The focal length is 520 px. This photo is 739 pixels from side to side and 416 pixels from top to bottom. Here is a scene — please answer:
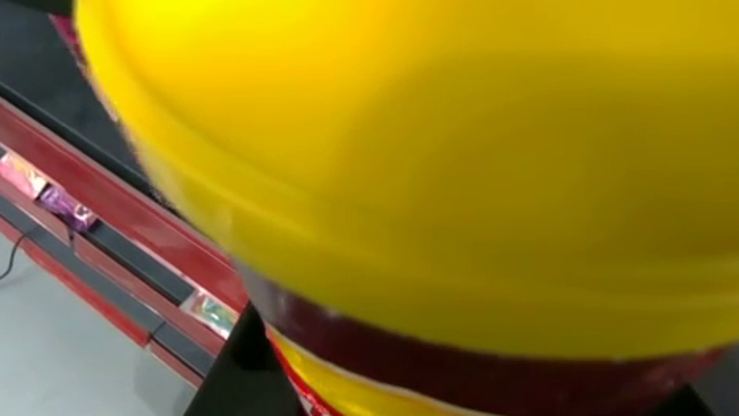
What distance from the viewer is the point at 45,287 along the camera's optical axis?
1278mm

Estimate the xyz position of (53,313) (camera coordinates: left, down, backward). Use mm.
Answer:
(755, 255, -1248)

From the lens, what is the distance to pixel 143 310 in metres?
1.164

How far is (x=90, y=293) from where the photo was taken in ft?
3.927

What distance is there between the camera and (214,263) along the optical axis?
12.86 inches

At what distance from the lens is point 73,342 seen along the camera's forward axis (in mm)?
1213

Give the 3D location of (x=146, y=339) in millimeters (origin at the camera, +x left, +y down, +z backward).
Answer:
(493, 292, -1150)

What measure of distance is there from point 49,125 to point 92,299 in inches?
37.63

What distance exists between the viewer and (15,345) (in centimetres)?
122.1

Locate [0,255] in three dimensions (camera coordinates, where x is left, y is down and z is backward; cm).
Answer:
(91.5, 11.9, -130.8)

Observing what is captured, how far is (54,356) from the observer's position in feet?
3.943

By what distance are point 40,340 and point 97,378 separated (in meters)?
0.180

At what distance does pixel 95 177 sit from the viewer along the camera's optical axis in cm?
36.3

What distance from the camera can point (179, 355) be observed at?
112.7cm
